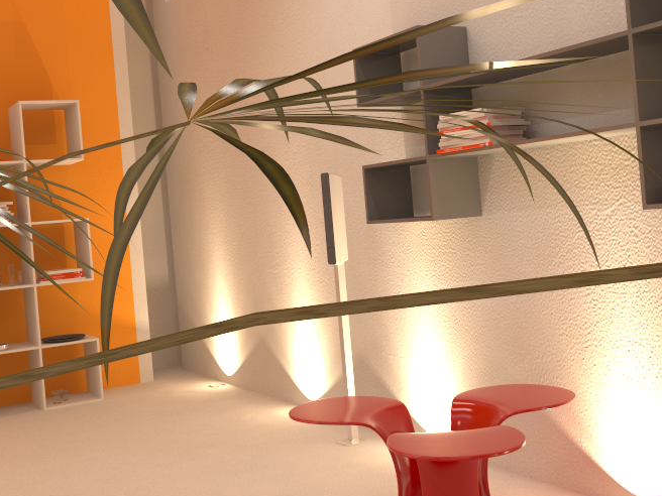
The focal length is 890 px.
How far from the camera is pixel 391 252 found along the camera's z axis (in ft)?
14.3

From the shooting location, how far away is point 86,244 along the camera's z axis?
232 inches

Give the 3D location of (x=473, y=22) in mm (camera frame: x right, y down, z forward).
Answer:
(584, -925, 3679)

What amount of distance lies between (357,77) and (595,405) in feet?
5.63

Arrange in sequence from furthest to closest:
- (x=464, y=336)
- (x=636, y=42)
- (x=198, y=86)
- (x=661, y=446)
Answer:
(x=198, y=86)
(x=464, y=336)
(x=661, y=446)
(x=636, y=42)

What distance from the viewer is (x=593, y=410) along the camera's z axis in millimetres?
3339

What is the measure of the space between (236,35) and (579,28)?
112 inches

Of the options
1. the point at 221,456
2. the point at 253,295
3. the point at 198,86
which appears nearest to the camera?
the point at 221,456

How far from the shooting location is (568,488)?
137 inches

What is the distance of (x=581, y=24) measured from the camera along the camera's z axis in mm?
3199

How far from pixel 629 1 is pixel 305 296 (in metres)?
2.82

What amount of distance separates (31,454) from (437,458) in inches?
113

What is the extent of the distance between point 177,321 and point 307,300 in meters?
2.29

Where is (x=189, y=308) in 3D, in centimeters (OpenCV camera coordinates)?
(-107, 46, 669)

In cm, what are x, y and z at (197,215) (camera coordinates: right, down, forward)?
(-96, -24, 639)

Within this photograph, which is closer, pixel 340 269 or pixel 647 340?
pixel 647 340

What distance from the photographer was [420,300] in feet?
1.11

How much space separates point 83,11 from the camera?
245 inches

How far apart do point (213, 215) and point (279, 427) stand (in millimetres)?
1872

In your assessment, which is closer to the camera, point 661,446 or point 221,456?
point 661,446

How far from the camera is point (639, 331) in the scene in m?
3.13

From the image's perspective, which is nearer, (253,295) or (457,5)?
(457,5)

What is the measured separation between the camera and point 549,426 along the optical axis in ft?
11.6
